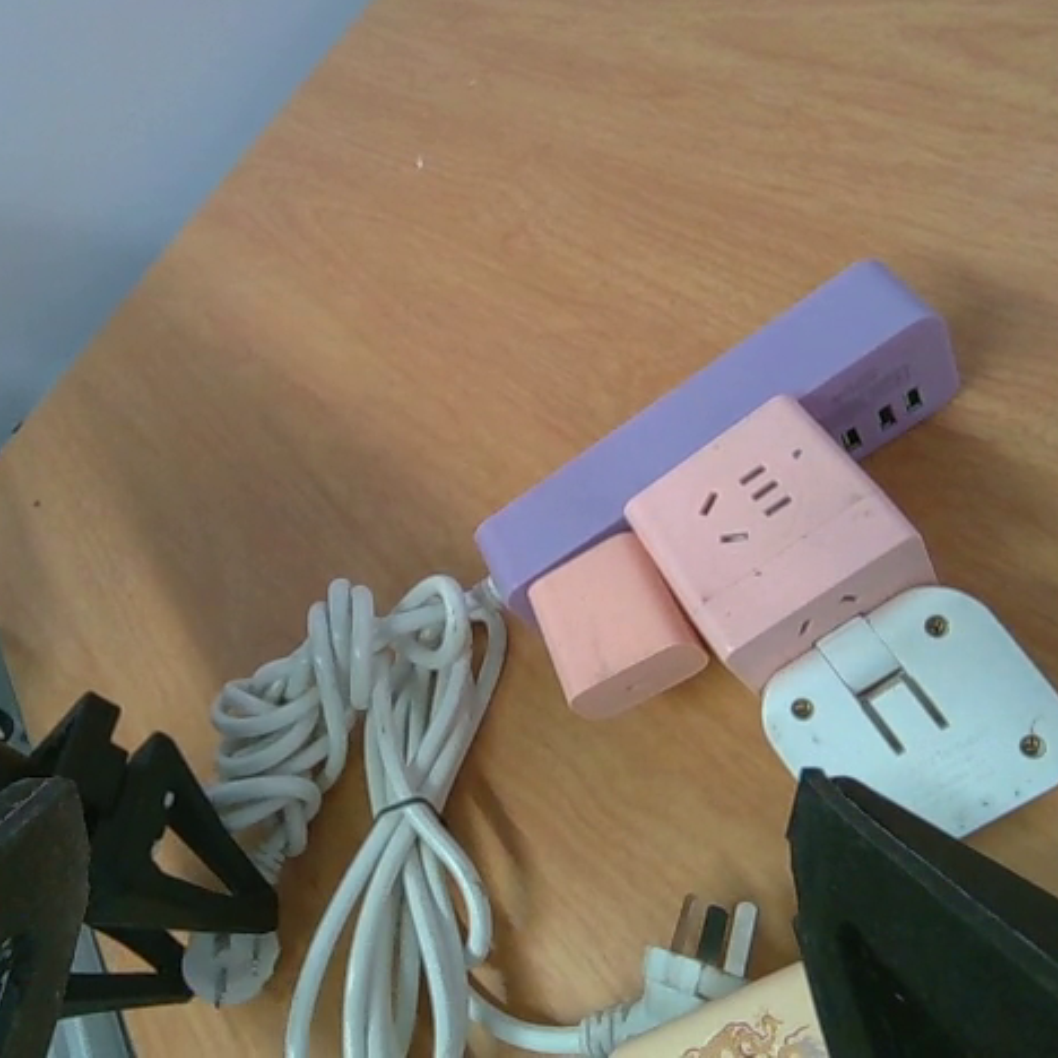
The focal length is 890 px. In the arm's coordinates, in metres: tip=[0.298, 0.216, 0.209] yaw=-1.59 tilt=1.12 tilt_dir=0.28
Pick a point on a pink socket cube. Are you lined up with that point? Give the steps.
Pink socket cube: pixel (765, 527)
Spot straight below the gripper: (826, 981)
Error right in the picture ≈ 0.021 m, ignoring height (the point only appears left of the landing spot because of the viewpoint)
Error up in the picture ≈ 0.104 m
Picture right, in the arm's axes = (cos(yaw), sin(yaw)) = (cos(-1.59), sin(-1.59)) = (-0.019, -1.000)
Picture up, in the arm's axes = (-sin(yaw), cos(yaw)) = (1.000, -0.019)
Move = error right × picture right + error up × picture up = 0.021 × (-0.019, -1.000) + 0.104 × (1.000, -0.019) = (0.104, -0.023) m
Goal = tip + move = (0.298, 0.216) + (0.104, -0.023) = (0.402, 0.193) m
Distance to move = √(0.104² + (-0.023)²) = 0.107 m
Lined up (within 0.02 m)? 0.107 ≥ 0.02, so no
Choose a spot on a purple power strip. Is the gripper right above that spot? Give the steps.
Purple power strip: pixel (708, 423)
Spot straight below the gripper: (826, 981)
Error right in the picture ≈ 0.010 m, ignoring height (the point only appears left of the landing spot because of the viewpoint)
Error up in the picture ≈ 0.149 m
Picture right, in the arm's axes = (cos(yaw), sin(yaw)) = (cos(-1.59), sin(-1.59)) = (-0.019, -1.000)
Picture up, in the arm's axes = (-sin(yaw), cos(yaw)) = (1.000, -0.019)
Move = error right × picture right + error up × picture up = 0.010 × (-0.019, -1.000) + 0.149 × (1.000, -0.019) = (0.149, -0.013) m
Goal = tip + move = (0.298, 0.216) + (0.149, -0.013) = (0.447, 0.203) m
Distance to move = √(0.149² + (-0.013)²) = 0.150 m
Lined up (within 0.02 m)? 0.150 ≥ 0.02, so no
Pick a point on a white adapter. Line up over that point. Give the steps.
White adapter: pixel (923, 708)
Spot straight below the gripper: (826, 981)
Error right in the picture ≈ 0.044 m
Error up in the picture ≈ 0.058 m
Picture right, in the arm's axes = (cos(yaw), sin(yaw)) = (cos(-1.59), sin(-1.59)) = (-0.019, -1.000)
Picture up, in the arm's axes = (-sin(yaw), cos(yaw)) = (1.000, -0.019)
Move = error right × picture right + error up × picture up = 0.044 × (-0.019, -1.000) + 0.058 × (1.000, -0.019) = (0.057, -0.045) m
Goal = tip + move = (0.298, 0.216) + (0.057, -0.045) = (0.355, 0.171) m
Distance to move = √(0.057² + (-0.045)²) = 0.073 m
Lined up before the move (within 0.02 m)? 0.073 ≥ 0.02, so no
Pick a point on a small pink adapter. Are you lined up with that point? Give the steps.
Small pink adapter: pixel (613, 629)
Spot straight below the gripper: (826, 981)
Error right in the picture ≈ -0.030 m
Error up in the picture ≈ 0.092 m
Picture right, in the arm's axes = (cos(yaw), sin(yaw)) = (cos(-1.59), sin(-1.59)) = (-0.019, -1.000)
Picture up, in the arm's axes = (-sin(yaw), cos(yaw)) = (1.000, -0.019)
Move = error right × picture right + error up × picture up = -0.030 × (-0.019, -1.000) + 0.092 × (1.000, -0.019) = (0.093, 0.028) m
Goal = tip + move = (0.298, 0.216) + (0.093, 0.028) = (0.391, 0.244) m
Distance to move = √(0.093² + 0.028²) = 0.097 m
Lined up (within 0.02 m)? 0.097 ≥ 0.02, so no
